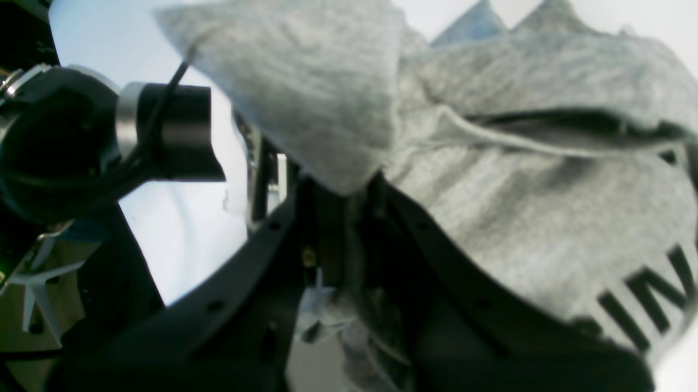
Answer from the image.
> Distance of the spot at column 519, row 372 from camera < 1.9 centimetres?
No
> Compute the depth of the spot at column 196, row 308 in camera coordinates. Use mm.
Roughly 56 millimetres
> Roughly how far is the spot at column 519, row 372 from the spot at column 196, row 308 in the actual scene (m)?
Roughly 0.054 metres
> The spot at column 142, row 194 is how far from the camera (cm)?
Roughly 31.9 centimetres
